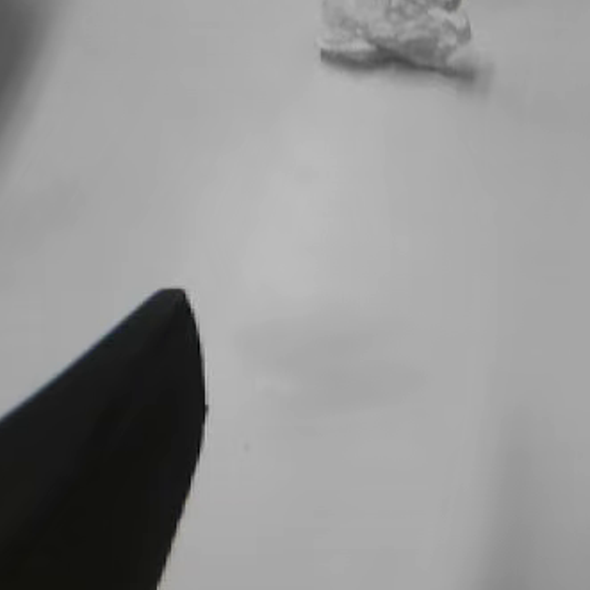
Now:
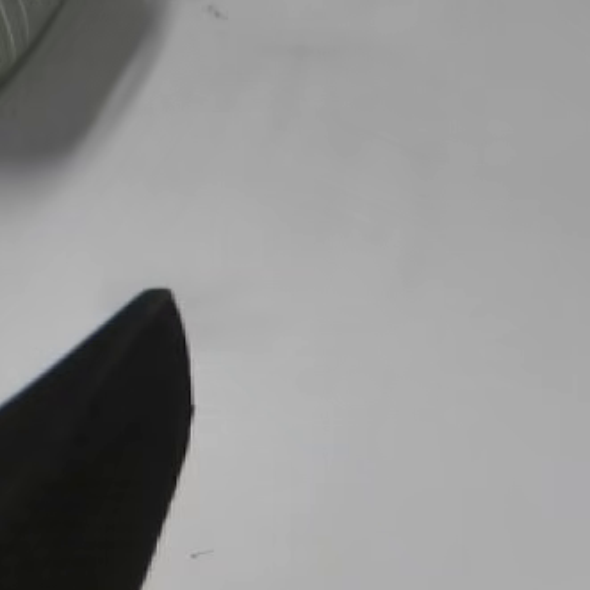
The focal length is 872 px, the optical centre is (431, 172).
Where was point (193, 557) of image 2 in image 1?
out of view
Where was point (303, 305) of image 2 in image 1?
[434, 347]
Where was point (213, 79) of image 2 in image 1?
[299, 21]
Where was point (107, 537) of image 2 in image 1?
on the gripper
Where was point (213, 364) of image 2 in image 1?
[333, 430]
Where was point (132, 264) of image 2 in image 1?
[229, 299]
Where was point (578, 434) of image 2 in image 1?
out of view
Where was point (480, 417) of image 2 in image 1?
out of view
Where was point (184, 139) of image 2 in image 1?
[272, 117]
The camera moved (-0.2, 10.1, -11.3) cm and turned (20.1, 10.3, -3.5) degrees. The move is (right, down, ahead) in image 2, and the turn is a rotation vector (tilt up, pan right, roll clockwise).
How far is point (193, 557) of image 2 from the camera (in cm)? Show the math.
Same point in image 1: out of view, so can't triangulate
Estimated depth ≈ 30.6 cm
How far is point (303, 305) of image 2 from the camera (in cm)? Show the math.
Same point in image 1: (434, 347)
Lens distortion: small
With the camera's turn undone = (434, 347) rotated by (-20.1, -10.3, 3.5) degrees = (239, 708)
Parallax in y = 708 − 305 = 403 px
Pixels from centre = 708 − 172 = 536 px
Depth = (focal length × move down − pixels from centre × move ahead) ÷ parallax = (872 × 10.1 − 536 × (-11.3)) ÷ 403 = (8807.2 − (-6056.8)) ÷ 403 = 14864 ÷ 403 = 36.9 cm
